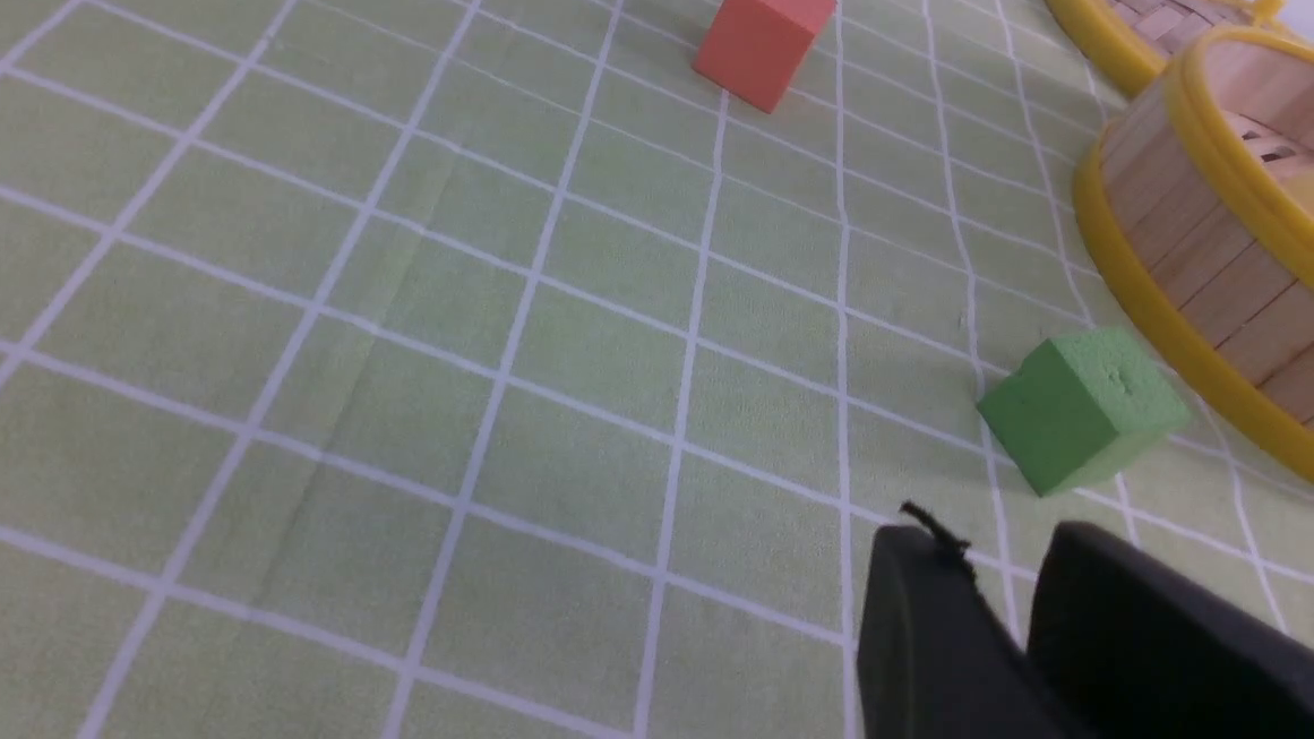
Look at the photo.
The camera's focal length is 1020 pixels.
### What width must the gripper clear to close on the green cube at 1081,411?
About 2.0 in.

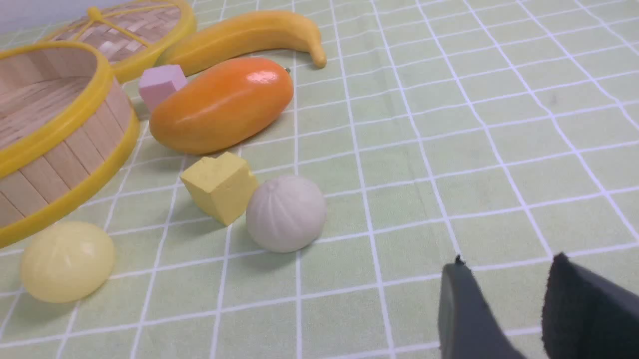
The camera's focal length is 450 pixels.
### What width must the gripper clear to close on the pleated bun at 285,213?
About 2.0 in.

